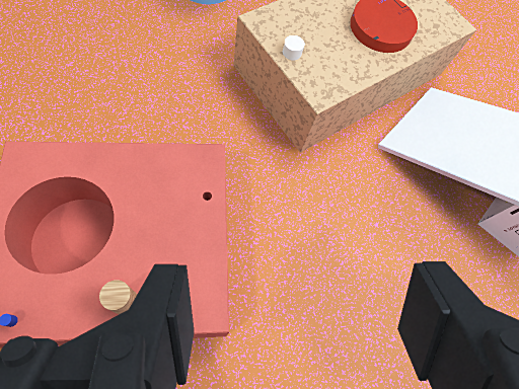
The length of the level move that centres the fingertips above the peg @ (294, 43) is 15.8cm.
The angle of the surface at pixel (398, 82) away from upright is 0 degrees.
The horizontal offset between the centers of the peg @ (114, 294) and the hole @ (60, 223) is 5.1cm.
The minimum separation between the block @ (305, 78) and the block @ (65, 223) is 5.1cm.
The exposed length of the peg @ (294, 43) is 0.8cm.
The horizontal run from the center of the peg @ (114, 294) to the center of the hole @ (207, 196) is 6.4cm.
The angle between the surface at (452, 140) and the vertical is 65 degrees.
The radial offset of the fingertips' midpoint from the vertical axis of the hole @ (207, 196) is 7.0cm.
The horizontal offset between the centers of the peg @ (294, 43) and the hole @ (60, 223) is 15.8cm.
